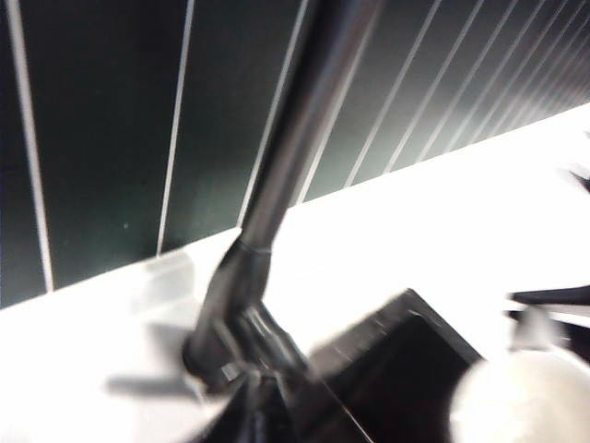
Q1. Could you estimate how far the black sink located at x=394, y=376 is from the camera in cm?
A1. 49.4 centimeters

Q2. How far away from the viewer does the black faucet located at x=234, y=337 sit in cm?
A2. 27.3 centimeters

